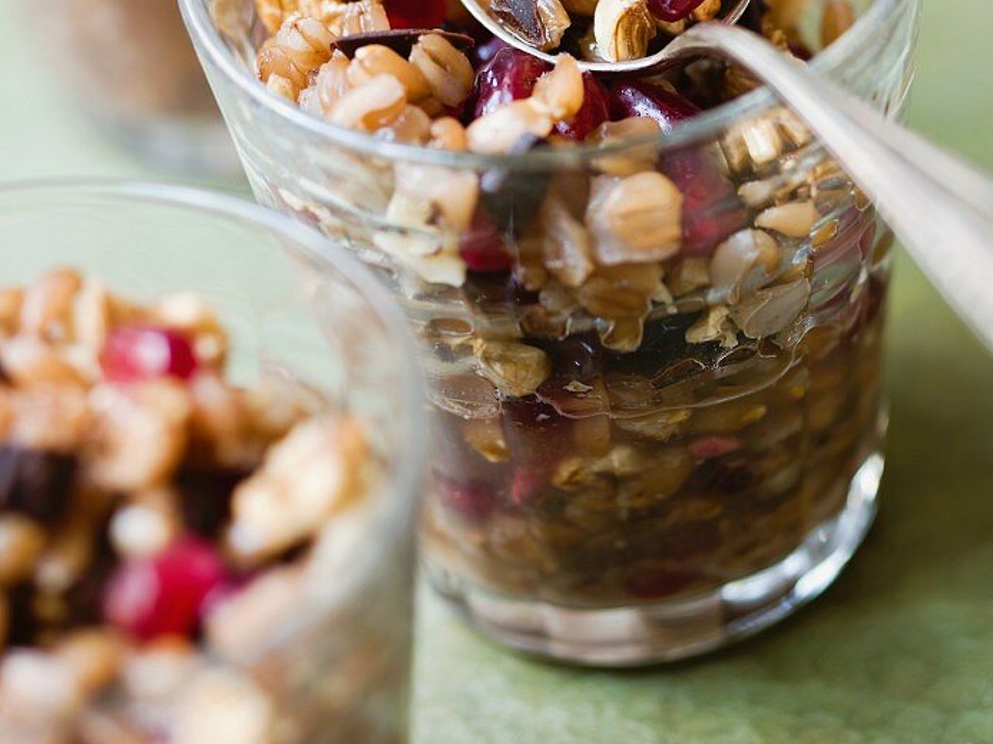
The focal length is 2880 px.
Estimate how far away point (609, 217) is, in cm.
27.7
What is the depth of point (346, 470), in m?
0.252
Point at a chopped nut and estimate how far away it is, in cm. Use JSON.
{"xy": [297, 488], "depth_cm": 25.3}
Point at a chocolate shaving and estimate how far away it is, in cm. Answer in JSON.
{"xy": [399, 39], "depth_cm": 30.0}
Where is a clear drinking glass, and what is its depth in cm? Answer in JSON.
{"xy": [619, 384], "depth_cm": 29.1}
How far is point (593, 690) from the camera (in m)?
0.322
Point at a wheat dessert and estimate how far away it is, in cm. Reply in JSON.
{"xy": [596, 202], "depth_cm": 27.8}
